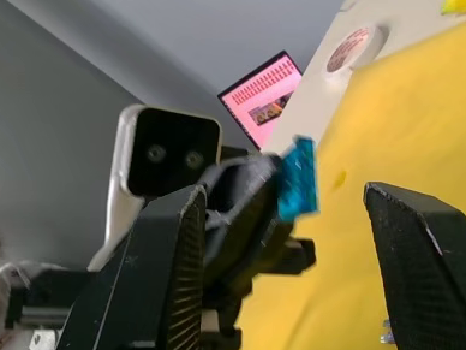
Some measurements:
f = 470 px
How long is the blue fuse, as best you can tell? Tell me briefly. My estimate is 2.1 cm.
